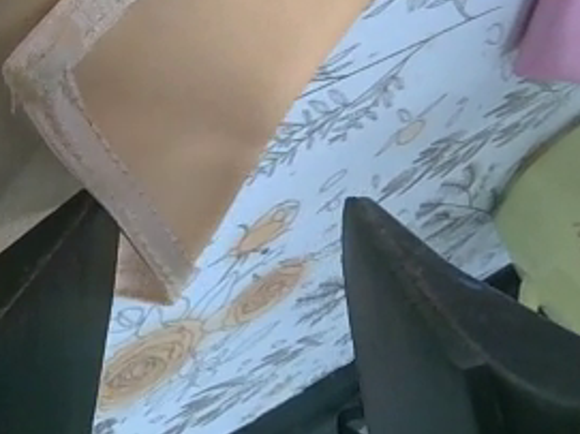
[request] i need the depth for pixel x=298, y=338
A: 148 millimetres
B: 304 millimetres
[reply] B
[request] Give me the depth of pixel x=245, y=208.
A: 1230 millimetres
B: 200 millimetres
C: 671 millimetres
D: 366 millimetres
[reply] B
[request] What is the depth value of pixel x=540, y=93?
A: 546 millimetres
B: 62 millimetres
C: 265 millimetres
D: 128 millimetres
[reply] C
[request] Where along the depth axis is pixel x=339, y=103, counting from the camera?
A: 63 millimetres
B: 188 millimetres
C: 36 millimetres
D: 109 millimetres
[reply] B
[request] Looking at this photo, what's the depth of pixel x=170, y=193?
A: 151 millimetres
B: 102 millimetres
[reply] A
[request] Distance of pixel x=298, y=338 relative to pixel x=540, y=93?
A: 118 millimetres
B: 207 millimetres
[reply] A
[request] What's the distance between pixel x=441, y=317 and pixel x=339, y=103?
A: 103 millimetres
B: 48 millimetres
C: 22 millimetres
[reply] A
